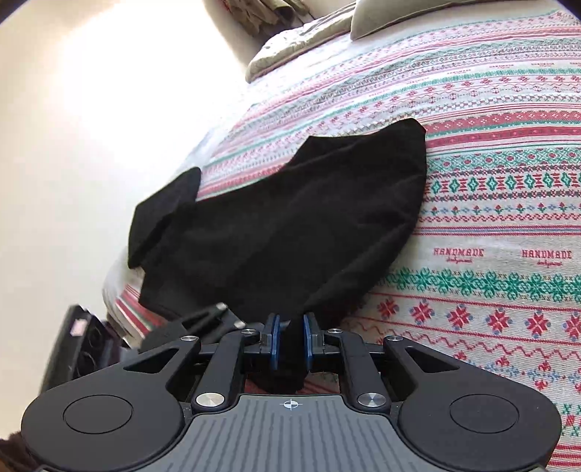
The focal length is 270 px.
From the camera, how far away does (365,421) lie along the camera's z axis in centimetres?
4.8

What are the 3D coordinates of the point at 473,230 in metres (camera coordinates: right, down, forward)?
(0.140, -0.006, 0.178)

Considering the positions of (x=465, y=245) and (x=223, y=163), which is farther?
(x=223, y=163)

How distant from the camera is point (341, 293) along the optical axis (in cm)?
16.8

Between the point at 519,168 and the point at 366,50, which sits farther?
the point at 366,50

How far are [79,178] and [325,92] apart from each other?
4.515 ft

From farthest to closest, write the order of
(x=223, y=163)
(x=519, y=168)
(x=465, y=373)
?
1. (x=223, y=163)
2. (x=519, y=168)
3. (x=465, y=373)

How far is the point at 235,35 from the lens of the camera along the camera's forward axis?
1977mm

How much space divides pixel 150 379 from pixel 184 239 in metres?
0.46

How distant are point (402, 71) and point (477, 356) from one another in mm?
468

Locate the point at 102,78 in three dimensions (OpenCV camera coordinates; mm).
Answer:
(-1156, -996, 1202)

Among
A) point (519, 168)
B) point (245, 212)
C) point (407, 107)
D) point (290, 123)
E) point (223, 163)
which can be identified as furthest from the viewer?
point (223, 163)

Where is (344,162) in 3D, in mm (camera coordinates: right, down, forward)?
(62, -86, 310)

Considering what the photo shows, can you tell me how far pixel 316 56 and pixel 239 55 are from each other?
155.7cm

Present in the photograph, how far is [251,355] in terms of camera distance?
0.08 meters

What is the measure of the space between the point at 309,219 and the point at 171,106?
1.76 meters

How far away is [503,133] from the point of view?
200 mm

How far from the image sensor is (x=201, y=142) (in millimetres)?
1047

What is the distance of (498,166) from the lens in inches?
7.42

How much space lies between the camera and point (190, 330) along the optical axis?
20.6cm

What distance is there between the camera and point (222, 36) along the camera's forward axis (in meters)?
1.88

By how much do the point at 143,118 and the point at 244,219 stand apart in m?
1.54
